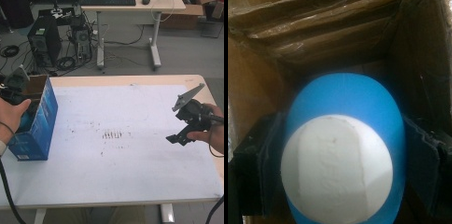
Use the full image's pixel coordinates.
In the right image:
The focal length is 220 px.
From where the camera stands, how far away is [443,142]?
0.252 feet

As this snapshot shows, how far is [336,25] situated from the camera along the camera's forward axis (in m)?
0.141

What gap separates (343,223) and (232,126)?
0.062 meters

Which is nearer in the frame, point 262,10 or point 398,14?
point 262,10

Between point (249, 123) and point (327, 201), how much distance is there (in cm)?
4.6

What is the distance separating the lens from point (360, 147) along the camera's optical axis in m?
0.071

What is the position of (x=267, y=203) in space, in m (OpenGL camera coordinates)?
(-0.026, -0.032, -0.076)

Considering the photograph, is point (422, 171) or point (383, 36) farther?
point (383, 36)

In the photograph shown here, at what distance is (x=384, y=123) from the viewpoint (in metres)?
0.085

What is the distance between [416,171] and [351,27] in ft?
0.330

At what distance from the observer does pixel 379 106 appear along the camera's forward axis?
0.087 metres

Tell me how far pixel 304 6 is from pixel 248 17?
0.095 ft

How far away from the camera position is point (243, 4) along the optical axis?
12.9 cm

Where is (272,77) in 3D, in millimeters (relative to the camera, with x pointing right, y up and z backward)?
(-48, 24, -152)

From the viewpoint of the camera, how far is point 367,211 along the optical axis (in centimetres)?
7.1

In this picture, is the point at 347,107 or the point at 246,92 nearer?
the point at 347,107

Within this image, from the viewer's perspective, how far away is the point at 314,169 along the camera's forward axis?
2.76 inches
